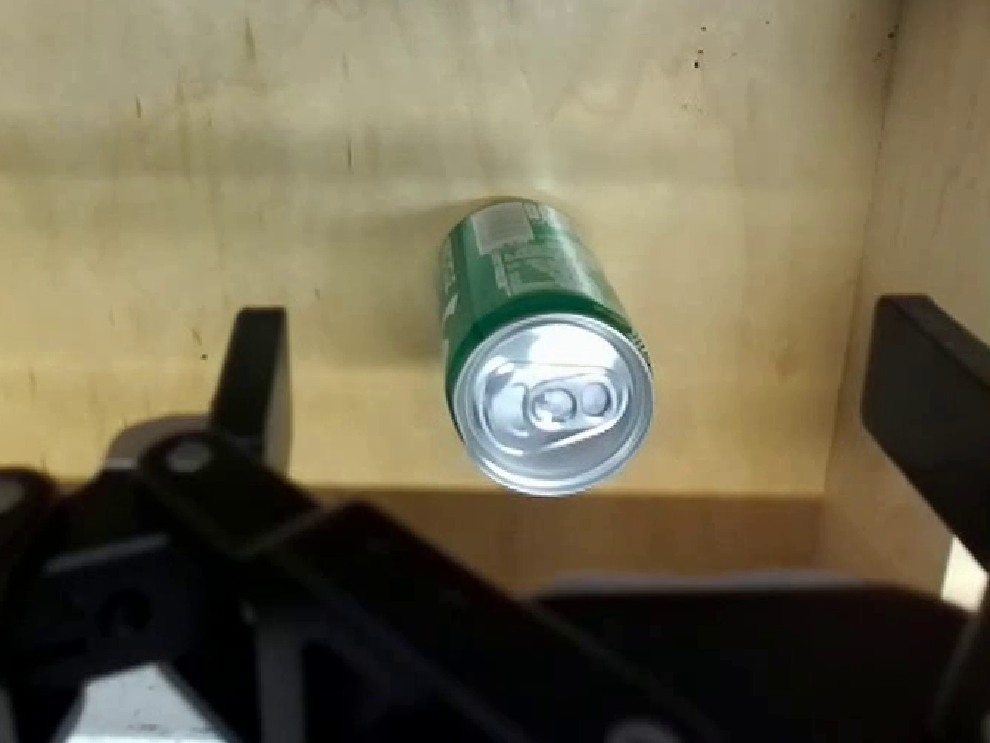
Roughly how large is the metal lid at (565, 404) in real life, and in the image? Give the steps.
Physical span ≈ 5.3 cm
Edges: (453, 404), (650, 404)
Apparent span = 650 − 453 = 197 px
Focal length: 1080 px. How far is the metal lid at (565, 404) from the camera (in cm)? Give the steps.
Depth = focal length × physical span / apparent span = 1080 × 5.3 / 197 = 29.1 cm
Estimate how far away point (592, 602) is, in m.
0.092
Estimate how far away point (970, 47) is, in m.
0.308
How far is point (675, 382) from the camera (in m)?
0.398
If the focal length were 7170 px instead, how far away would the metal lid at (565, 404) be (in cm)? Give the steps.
Depth = focal length × physical span / apparent span = 7170 × 5.3 / 197 = 192.9 cm
